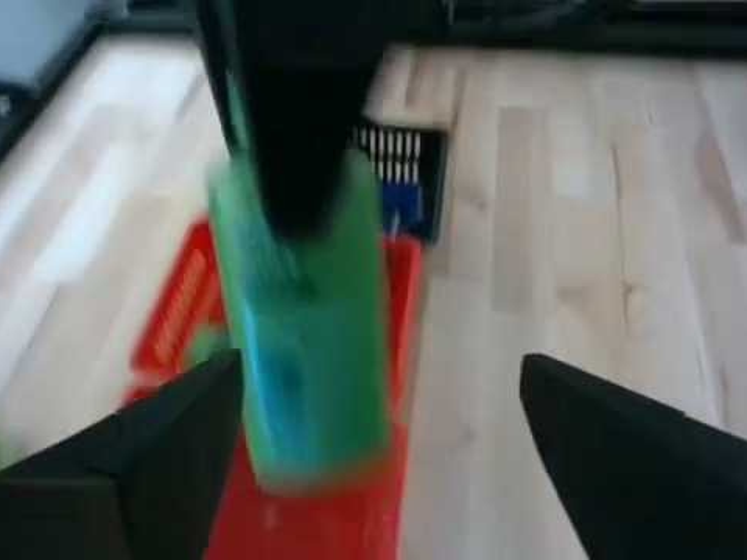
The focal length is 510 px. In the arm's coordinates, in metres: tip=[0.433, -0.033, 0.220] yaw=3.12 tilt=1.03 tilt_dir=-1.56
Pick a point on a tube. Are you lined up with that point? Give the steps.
Tube: pixel (301, 358)
Going straight down, the gripper lands at: (376, 538)
Gap right in the picture ≈ -0.019 m
Gap up in the picture ≈ 0.008 m
Picture right, in the arm's axes = (cos(yaw), sin(yaw)) = (cos(3.12), sin(3.12)) = (-1.000, 0.022)
Picture up, in the arm's axes = (-sin(yaw), cos(yaw)) = (-0.022, -1.000)
Move = gap right × picture right + gap up × picture up = -0.019 × (-1.000, 0.022) + 0.008 × (-0.022, -1.000) = (0.019, -0.008) m
New position = tip + move = (0.433, -0.033) + (0.019, -0.008) = (0.452, -0.041) m
Distance to move = √(0.019² + (-0.008)²) = 0.021 m
Lined up (within 0.02 m)? 0.021 ≥ 0.02, so no
